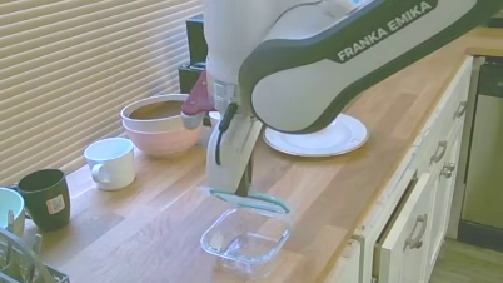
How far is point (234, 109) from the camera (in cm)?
58.4
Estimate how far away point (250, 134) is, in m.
0.638
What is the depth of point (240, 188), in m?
0.725
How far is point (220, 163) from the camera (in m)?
0.575
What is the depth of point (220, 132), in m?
0.554
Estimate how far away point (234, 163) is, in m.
0.578
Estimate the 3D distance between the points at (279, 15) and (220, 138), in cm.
14.9
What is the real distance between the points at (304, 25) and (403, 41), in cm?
10.7
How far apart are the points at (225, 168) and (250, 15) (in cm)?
17.6
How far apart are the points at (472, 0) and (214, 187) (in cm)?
34.8
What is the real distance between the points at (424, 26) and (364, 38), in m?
0.046
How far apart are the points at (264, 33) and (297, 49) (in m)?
0.106
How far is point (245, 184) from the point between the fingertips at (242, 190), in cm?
3.3
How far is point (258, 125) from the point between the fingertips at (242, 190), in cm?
12.0
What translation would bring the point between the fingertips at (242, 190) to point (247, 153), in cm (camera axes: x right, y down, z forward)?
0.8, -5.8, -10.7
